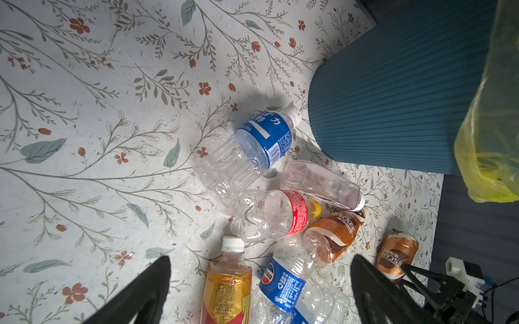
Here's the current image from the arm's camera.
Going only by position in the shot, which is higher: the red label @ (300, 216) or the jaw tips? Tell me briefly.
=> In the shot, the red label @ (300, 216) appears higher than the jaw tips.
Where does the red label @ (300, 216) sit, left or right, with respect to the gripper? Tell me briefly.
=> Compared with the jaws, the red label @ (300, 216) is off to the right.
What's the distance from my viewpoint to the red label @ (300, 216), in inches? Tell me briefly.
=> From the lens, the red label @ (300, 216) is about 10 inches away.
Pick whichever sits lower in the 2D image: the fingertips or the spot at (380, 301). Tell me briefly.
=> In the 2D image, the spot at (380, 301) appears lower than the fingertips.
